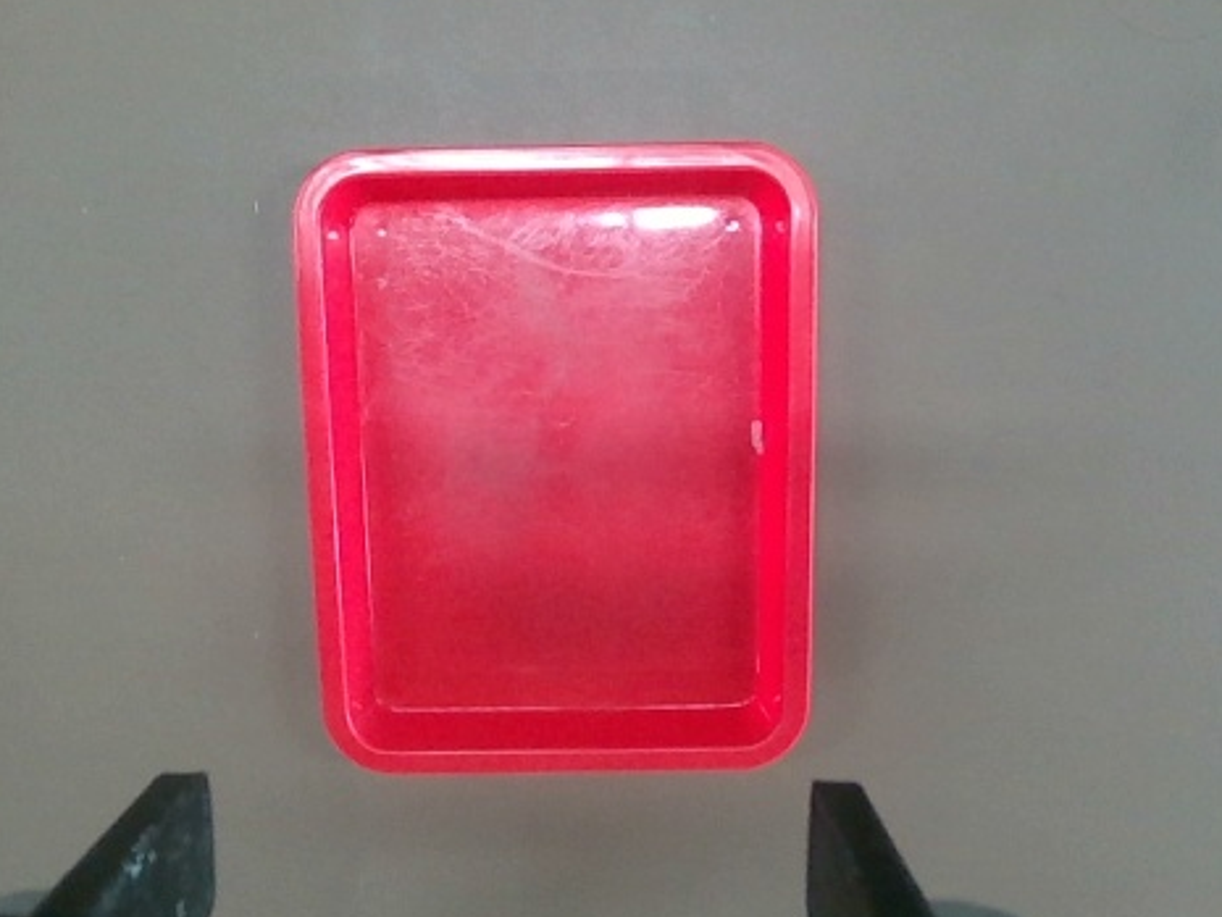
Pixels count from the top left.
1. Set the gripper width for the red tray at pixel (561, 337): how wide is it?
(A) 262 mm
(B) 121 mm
(A) 262 mm
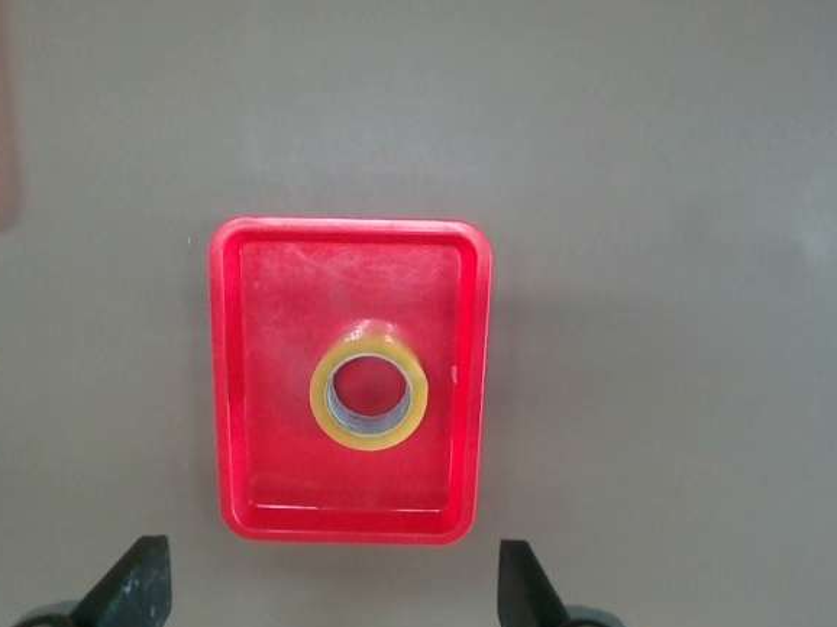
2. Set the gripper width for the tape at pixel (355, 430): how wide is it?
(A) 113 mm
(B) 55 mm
(A) 113 mm
